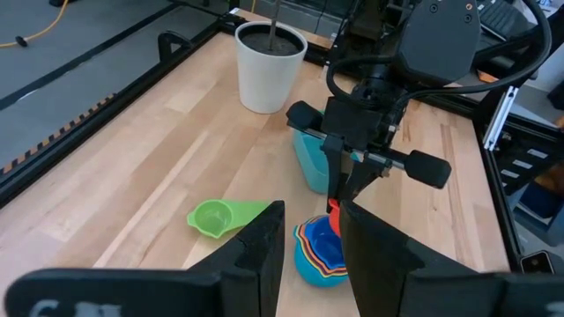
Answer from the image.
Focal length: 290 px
TCP correction for the green cup (inches): left 4.2; down 6.2
fingertip plane to the green cup (inches): 10.2
